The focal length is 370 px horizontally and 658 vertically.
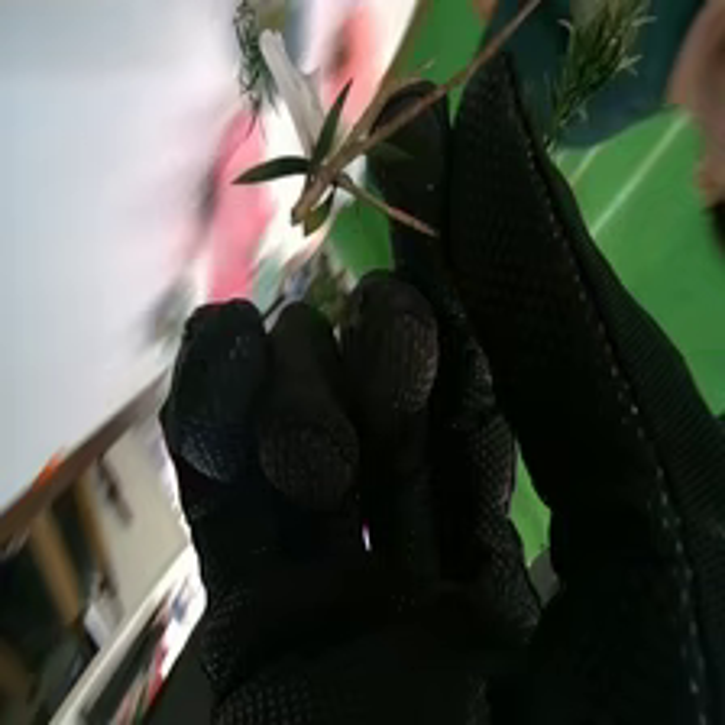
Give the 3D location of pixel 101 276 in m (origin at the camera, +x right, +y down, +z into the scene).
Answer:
(-0.128, -0.023, 0.176)

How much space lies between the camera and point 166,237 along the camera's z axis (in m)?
0.206

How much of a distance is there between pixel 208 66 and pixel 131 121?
0.038 m

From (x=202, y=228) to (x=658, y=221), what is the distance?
137.8 cm

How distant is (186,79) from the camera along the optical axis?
0.159 meters

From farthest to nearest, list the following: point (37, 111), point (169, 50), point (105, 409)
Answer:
point (105, 409), point (169, 50), point (37, 111)

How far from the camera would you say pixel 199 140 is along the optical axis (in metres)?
0.188

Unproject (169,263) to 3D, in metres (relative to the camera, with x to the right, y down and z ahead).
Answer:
(-0.119, -0.033, 0.220)

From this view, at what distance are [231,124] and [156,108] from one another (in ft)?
0.174

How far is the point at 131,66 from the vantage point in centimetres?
13.4

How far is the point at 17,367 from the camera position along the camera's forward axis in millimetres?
160

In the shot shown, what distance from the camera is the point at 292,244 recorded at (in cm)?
39.9

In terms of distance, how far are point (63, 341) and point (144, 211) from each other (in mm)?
52

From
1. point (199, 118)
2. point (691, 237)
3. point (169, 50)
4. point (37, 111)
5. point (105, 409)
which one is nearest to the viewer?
point (37, 111)

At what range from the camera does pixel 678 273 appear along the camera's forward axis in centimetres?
113.9

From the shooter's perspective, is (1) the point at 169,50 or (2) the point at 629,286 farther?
(2) the point at 629,286

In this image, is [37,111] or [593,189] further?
[593,189]

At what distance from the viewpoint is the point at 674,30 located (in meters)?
0.637

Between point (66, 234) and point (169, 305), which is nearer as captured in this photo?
point (66, 234)

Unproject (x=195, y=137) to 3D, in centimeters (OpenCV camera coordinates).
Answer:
(-8.6, -6.3, 18.4)

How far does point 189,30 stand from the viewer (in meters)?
0.149

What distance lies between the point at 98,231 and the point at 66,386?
0.219ft

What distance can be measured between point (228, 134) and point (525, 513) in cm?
157.4
